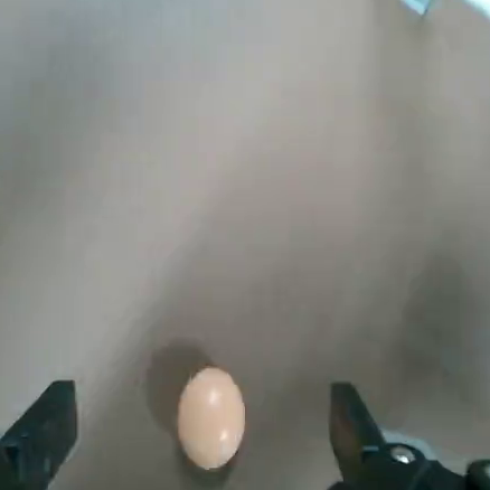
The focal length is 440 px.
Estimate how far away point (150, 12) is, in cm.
29.9
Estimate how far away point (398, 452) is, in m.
0.095
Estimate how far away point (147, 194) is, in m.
0.289
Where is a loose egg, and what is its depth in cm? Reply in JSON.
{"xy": [210, 418], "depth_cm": 24.9}
